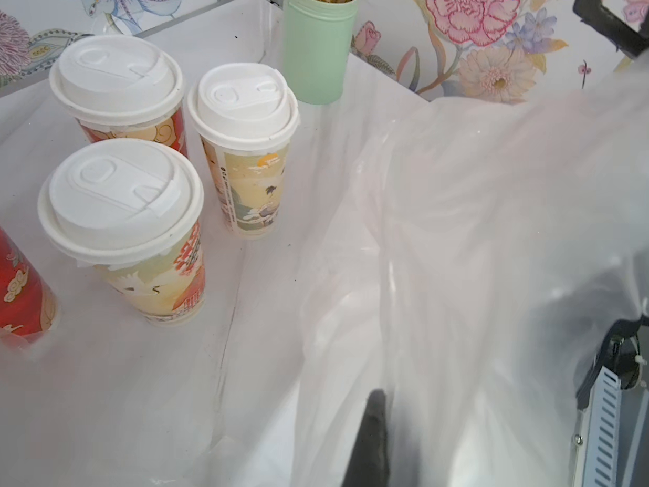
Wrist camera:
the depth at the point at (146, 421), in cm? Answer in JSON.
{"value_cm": 35.4}
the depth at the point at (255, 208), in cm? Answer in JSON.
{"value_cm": 38.8}
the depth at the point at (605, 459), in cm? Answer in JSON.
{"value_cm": 36.0}
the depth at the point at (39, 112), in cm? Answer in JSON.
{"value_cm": 49.5}
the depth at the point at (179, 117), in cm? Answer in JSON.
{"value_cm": 33.6}
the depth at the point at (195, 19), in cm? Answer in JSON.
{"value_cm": 62.5}
